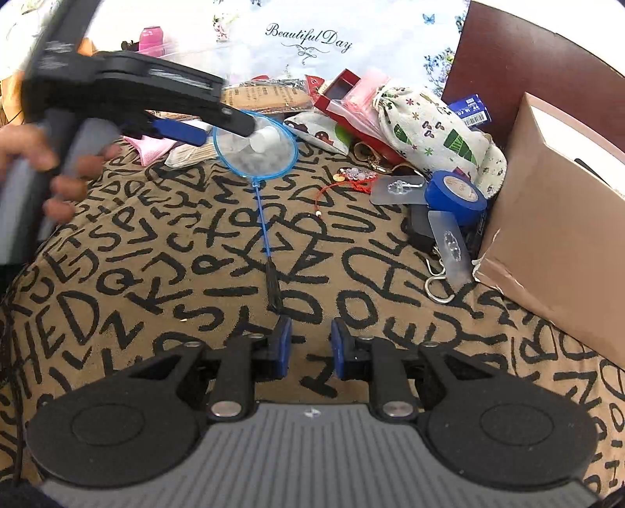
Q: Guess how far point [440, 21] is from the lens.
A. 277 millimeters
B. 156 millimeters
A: A
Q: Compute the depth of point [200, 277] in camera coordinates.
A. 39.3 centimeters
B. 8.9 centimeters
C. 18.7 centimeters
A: C
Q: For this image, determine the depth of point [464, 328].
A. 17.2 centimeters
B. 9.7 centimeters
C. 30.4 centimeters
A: A
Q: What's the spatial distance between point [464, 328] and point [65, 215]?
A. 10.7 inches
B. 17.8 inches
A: A
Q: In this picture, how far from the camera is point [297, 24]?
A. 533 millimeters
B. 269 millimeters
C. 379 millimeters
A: C
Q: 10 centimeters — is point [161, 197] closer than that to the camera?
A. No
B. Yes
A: A
